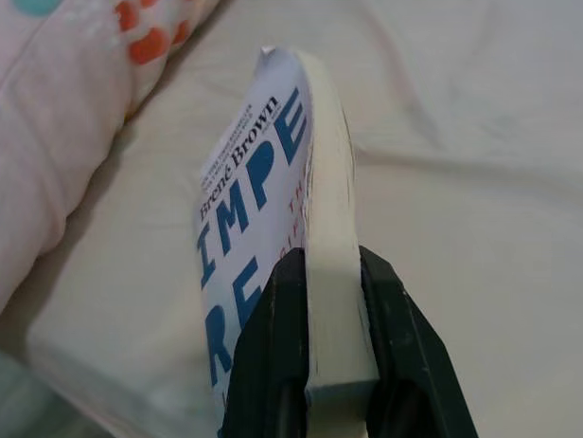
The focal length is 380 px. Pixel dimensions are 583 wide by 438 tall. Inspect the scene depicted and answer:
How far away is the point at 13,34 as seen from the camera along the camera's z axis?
22.0cm

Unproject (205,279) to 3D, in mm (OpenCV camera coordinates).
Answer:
(-48, 34, 214)

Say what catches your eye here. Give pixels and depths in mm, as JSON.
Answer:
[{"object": "book", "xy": [281, 227], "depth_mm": 148}]

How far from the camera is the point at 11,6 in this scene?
0.223 m

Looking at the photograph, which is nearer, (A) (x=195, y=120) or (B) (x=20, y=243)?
(B) (x=20, y=243)

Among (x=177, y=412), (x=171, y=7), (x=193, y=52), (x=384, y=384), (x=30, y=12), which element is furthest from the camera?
(x=193, y=52)

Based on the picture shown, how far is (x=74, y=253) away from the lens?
0.262 metres

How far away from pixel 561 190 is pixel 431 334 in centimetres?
22.6

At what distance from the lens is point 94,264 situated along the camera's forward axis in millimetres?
253

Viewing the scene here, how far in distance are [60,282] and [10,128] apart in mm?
101

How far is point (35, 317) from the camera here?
0.248 metres

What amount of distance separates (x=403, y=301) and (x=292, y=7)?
0.402 meters

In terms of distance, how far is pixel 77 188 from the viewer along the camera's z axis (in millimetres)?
265

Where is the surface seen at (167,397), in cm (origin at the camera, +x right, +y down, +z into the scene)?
(-6.7, 9.6, 20.6)

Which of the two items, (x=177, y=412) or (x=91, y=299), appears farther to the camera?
(x=91, y=299)

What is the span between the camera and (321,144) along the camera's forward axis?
12.1cm

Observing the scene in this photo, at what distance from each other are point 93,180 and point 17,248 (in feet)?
0.290

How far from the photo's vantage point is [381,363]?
6.7 cm
